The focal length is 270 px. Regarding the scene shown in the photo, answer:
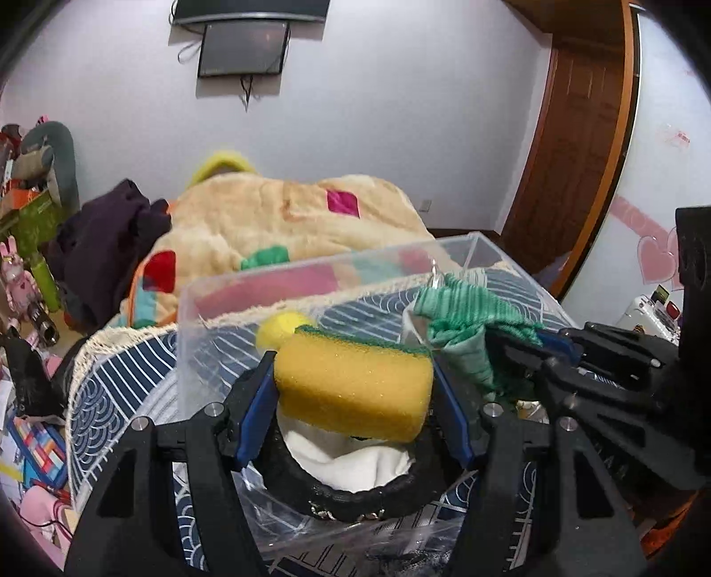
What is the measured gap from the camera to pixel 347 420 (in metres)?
0.09

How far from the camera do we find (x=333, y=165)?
140.1cm

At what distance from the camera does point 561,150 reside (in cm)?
140.5

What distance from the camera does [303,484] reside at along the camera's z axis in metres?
0.08

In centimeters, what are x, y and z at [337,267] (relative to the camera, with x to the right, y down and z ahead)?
(-1.3, -1.4, 19.3)

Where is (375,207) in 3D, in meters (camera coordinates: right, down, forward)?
(0.052, -0.214, 0.708)

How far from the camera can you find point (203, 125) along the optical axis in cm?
99.6

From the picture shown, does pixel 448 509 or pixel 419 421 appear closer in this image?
pixel 419 421

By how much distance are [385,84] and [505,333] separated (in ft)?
5.05

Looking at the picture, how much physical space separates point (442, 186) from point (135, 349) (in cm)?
191.3

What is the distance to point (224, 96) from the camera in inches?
37.30

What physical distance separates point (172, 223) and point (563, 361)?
0.68 meters

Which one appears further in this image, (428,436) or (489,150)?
(489,150)

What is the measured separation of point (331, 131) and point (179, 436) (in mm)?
1489

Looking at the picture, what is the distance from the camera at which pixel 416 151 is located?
1.51 m

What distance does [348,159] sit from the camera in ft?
4.62

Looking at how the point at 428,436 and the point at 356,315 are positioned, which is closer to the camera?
the point at 428,436
